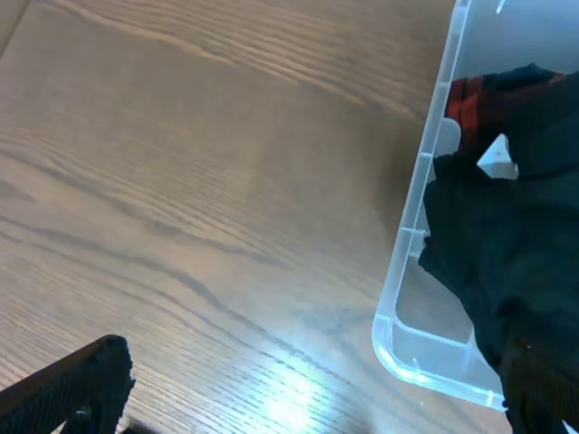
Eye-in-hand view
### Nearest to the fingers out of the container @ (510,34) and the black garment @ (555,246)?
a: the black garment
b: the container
a

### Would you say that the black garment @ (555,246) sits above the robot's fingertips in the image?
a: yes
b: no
a

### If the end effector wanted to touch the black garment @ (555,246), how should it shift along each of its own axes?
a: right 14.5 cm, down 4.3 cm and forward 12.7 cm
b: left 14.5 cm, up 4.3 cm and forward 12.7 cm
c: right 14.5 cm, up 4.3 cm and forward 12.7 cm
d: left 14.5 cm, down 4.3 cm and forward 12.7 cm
a

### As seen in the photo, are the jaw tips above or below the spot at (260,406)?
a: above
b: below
a

